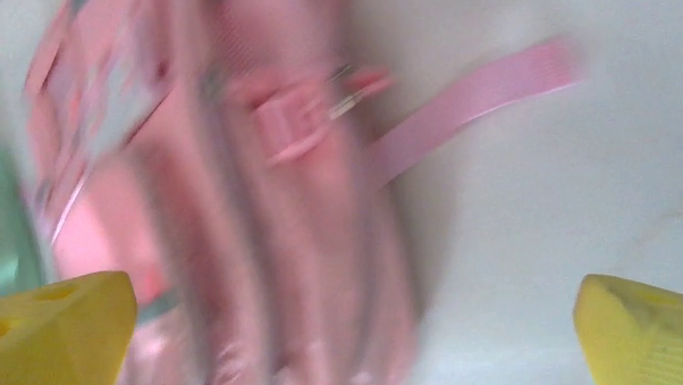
Suppose the image is cut in two down the middle and only the left piece is saved. Is the strap at x=539, y=70 in the saved piece?

no

From the camera's view, if the gripper moved a little rightward, would the space between it and the strap at x=539, y=70 get larger or smaller?

smaller

